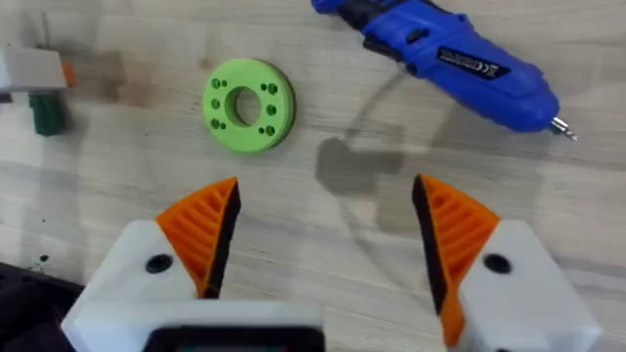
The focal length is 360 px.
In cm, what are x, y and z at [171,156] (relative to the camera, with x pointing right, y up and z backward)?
(-16.0, 1.5, -39.4)

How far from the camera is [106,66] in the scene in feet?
1.29

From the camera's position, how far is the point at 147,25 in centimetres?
37.1

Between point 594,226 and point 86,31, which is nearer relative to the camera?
point 594,226

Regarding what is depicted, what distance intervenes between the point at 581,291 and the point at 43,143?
598mm

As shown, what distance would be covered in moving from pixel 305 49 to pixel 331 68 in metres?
0.03

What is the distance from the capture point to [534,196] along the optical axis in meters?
0.30

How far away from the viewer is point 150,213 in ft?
1.38

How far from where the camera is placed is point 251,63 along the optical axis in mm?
328

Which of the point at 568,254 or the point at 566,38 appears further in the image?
the point at 568,254

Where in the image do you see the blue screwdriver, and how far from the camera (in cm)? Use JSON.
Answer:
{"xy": [455, 63], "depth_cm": 25.6}

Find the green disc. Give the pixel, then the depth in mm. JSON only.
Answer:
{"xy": [246, 105], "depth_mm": 357}

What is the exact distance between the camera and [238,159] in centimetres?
37.3

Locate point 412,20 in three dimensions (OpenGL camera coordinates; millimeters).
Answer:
(69, 109, -259)

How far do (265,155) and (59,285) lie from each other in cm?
34.4

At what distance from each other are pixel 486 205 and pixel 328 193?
0.473 feet

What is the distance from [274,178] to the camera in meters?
0.37

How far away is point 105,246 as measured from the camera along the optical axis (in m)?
0.45

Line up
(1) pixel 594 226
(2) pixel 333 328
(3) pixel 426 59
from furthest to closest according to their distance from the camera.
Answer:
(2) pixel 333 328
(1) pixel 594 226
(3) pixel 426 59
